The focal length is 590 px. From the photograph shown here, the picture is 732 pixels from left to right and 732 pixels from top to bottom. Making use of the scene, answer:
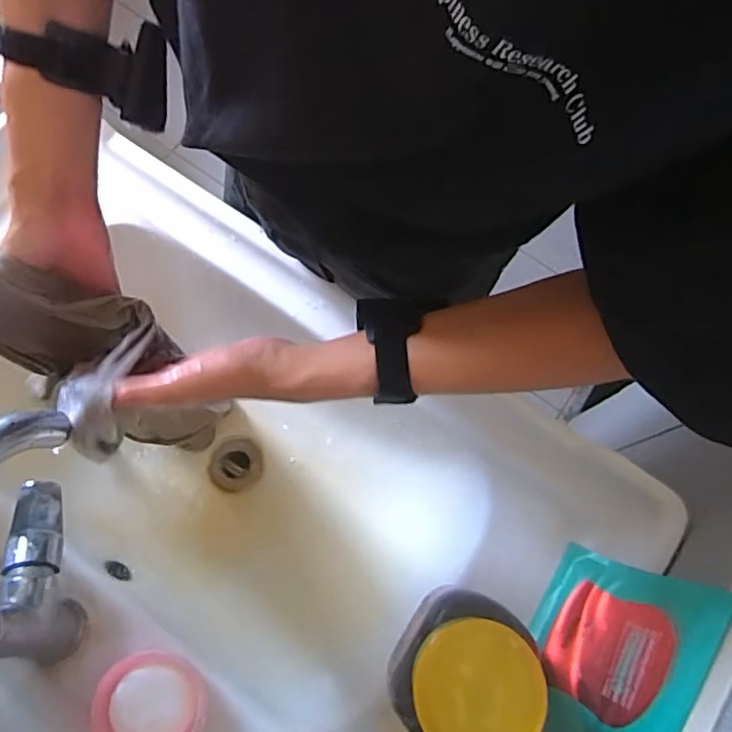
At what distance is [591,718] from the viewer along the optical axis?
17.97 inches

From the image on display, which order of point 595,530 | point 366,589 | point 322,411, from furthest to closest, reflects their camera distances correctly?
point 322,411
point 366,589
point 595,530

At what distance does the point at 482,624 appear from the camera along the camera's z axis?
0.422 meters

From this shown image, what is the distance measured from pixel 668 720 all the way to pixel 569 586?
0.147m

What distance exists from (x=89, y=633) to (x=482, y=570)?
1.178ft

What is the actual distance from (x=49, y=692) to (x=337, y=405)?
370 mm

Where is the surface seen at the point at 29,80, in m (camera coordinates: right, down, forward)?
(-0.215, -0.182, 0.371)

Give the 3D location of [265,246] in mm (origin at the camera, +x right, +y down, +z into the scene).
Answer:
(-107, -128, 624)

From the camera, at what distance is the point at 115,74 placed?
1.326 ft

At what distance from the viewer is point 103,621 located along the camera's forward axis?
21.16 inches

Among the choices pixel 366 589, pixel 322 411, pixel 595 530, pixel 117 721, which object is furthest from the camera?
pixel 322 411

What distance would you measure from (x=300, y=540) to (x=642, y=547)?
349mm

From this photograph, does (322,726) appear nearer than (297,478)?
Yes

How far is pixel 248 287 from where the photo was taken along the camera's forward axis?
635 millimetres

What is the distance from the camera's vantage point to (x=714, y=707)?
1.185 ft

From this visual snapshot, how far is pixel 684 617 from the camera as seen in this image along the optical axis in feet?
1.424

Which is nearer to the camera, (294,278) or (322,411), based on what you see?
(294,278)

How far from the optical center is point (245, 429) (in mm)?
717

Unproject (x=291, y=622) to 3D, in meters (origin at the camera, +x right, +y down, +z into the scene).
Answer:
(-0.074, 0.257, 0.597)

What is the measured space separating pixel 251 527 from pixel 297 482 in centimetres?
7.1

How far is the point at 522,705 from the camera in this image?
1.302 feet

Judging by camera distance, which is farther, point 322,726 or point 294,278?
point 294,278

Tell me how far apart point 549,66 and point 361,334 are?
214 millimetres
